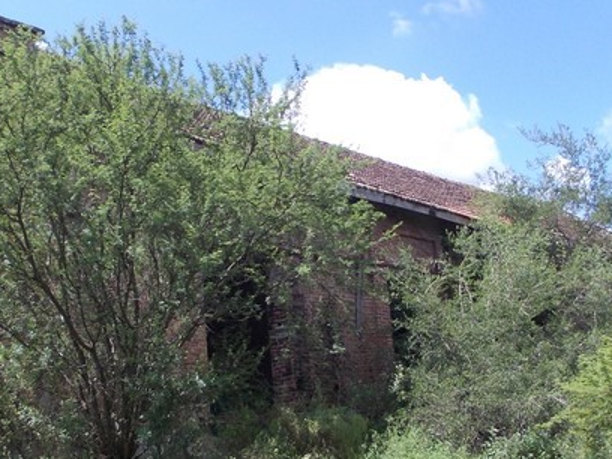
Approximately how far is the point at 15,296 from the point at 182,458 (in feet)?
7.25

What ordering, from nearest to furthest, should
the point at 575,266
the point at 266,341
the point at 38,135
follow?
1. the point at 38,135
2. the point at 266,341
3. the point at 575,266

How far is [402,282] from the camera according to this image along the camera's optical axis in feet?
44.7

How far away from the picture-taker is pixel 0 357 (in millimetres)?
6937

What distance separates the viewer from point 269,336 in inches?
431

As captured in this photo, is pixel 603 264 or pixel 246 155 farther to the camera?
pixel 603 264

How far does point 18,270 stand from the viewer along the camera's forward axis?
663cm

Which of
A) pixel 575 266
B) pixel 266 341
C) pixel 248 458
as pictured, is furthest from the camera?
pixel 575 266

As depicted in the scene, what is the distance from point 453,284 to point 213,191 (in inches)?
343

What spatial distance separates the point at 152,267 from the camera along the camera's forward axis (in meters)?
6.95

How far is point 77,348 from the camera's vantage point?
685cm

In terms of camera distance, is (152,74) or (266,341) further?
(266,341)

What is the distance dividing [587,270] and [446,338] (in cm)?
383

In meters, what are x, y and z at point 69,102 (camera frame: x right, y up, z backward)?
(-2.13, 1.13, -6.67)

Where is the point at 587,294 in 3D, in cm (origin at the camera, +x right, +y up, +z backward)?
(539, -127, -1430)

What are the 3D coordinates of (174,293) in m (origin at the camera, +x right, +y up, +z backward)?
(-1.25, -0.61, -6.93)

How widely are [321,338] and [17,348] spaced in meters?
3.38

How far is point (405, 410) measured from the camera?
12.2m

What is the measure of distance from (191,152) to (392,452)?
17.4 ft

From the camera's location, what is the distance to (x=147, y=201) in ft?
21.4

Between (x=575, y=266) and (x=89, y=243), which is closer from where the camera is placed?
(x=89, y=243)

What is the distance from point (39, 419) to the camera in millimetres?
6830

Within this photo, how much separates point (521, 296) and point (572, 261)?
9.88 ft
